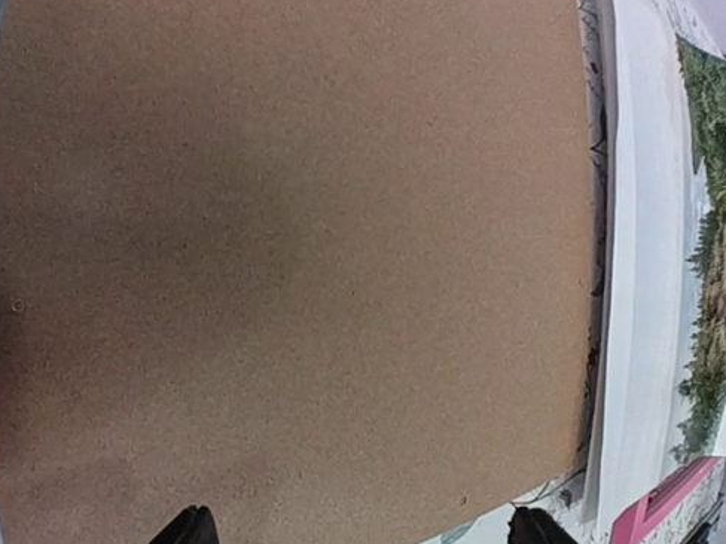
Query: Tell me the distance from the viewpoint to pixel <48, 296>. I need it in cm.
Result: 12.2 centimetres
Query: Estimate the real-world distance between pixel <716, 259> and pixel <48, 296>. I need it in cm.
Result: 49.4 centimetres
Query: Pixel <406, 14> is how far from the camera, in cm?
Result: 19.6 centimetres
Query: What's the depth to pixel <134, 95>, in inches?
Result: 5.3 inches
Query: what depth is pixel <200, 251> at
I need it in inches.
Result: 5.9 inches
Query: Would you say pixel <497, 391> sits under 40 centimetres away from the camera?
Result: Yes
